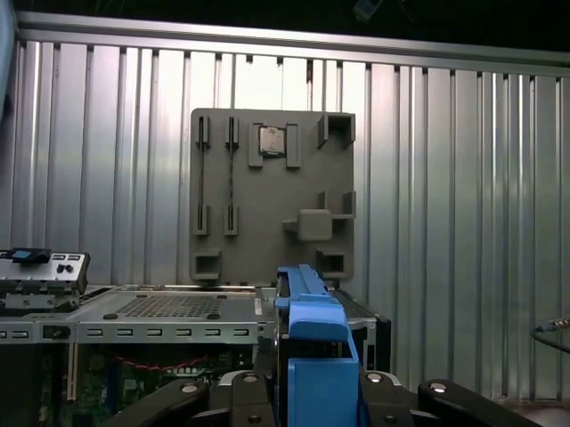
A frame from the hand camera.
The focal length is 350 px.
distance from camera to the surface at (546, 78): 499mm
the surface at (62, 185) depth beyond the surface at (283, 350): 319mm
straight-line distance the surface at (183, 250) to the surface at (283, 350): 354mm
the surface at (183, 250) depth: 443mm
the surface at (164, 81) z-depth: 448mm
viewer distance to the surface at (22, 73): 435mm
the surface at (39, 164) distance from lens: 429mm
